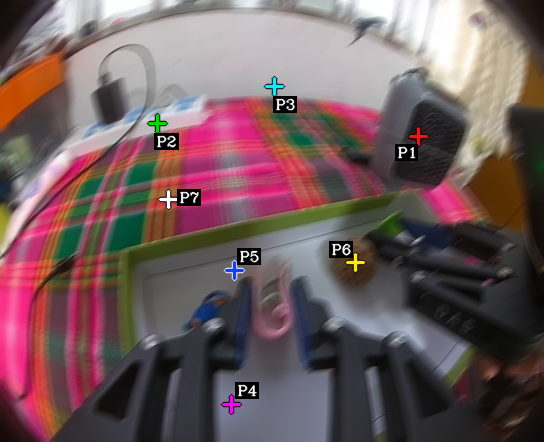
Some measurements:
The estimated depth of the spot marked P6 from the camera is 123 mm.
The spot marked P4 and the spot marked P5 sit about 86 mm from each other.
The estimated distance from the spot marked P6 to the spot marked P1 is 150 mm.
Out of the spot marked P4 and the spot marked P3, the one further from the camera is the spot marked P3.
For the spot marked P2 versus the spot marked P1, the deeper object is the spot marked P2.
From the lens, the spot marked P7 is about 168 mm away.
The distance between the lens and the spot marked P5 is 135 mm.
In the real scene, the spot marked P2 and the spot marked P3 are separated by 283 mm, point to point.
